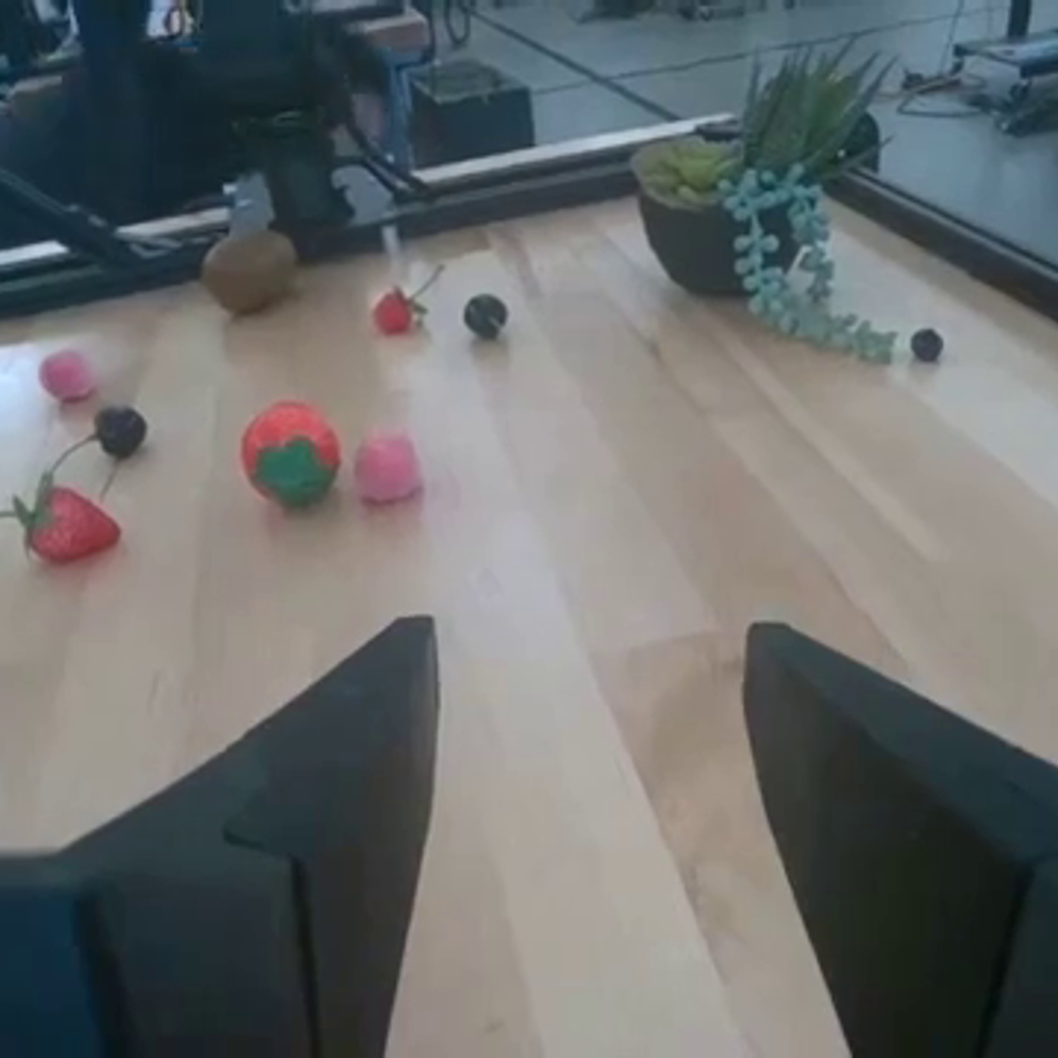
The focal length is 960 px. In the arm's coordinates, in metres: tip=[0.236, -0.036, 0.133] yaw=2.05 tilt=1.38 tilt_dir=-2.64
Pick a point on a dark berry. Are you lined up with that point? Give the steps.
Dark berry: at (119, 421)
Going straight down, the gripper lands: below the image
Gap right in the image ≈ -0.218 m
Gap up in the image ≈ 0.346 m
Image right, in the arm's axes = (cos(yaw), sin(yaw)) = (cos(2.05), sin(2.05)) = (-0.461, 0.887)
Image up, in the arm's axes = (-sin(yaw), cos(yaw)) = (-0.887, -0.461)
Move = gap right × image right + gap up × image up = -0.218 × (-0.461, 0.887) + 0.346 × (-0.887, -0.461) = (-0.206, -0.353) m
Target = tip + move = (0.236, -0.036) + (-0.206, -0.353) = (0.030, -0.389) m
Length of the move = √((-0.206)² + (-0.353)²) = 0.409 m
Lined up (within 0.02 m)? 0.409 ≥ 0.02, so no
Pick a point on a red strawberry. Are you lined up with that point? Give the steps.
Red strawberry: at (69, 527)
Going straight down, the gripper lands: below the image
Gap right in the image ≈ -0.210 m
Gap up in the image ≈ 0.257 m
Image right, in the arm's axes = (cos(yaw), sin(yaw)) = (cos(2.05), sin(2.05)) = (-0.461, 0.887)
Image up, in the arm's axes = (-sin(yaw), cos(yaw)) = (-0.887, -0.461)
Move = gap right × image right + gap up × image up = -0.210 × (-0.461, 0.887) + 0.257 × (-0.887, -0.461) = (-0.131, -0.305) m
Target = tip + move = (0.236, -0.036) + (-0.131, -0.305) = (0.105, -0.341) m
Length of the move = √((-0.131)² + (-0.305)²) = 0.332 m
Lined up (within 0.02 m)? 0.332 ≥ 0.02, so no
